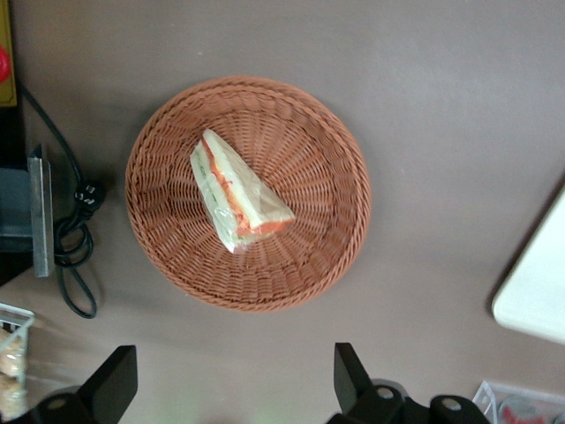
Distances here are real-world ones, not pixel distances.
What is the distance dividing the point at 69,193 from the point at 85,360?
296 millimetres

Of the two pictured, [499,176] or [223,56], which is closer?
[223,56]

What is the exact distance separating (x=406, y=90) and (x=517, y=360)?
1.489 ft

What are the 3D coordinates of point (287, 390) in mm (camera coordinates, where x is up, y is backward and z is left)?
(-294, -575, -4)

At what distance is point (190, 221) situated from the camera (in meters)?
0.462

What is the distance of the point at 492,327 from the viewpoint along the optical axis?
0.514 meters

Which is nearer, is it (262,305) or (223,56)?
(223,56)

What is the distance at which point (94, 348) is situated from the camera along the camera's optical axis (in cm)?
56.3

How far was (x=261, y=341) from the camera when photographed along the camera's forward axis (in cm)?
54.1

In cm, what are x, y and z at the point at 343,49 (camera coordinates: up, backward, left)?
(19.3, -39.4, -6.8)

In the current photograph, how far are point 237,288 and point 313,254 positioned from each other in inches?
4.47

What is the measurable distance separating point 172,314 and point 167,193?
202 millimetres

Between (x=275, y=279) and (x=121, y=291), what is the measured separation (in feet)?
0.803

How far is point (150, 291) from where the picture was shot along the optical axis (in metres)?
0.519

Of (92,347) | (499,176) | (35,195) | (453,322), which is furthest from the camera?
(92,347)

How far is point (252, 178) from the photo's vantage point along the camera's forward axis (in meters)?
0.397

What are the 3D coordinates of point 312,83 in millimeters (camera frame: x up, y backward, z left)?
(158, -408, -32)

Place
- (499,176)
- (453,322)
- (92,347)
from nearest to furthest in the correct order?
(499,176) < (453,322) < (92,347)

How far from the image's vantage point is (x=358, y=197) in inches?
15.51

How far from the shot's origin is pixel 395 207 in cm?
45.6

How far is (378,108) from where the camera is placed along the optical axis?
1.359 ft

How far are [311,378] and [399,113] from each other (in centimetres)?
43.1
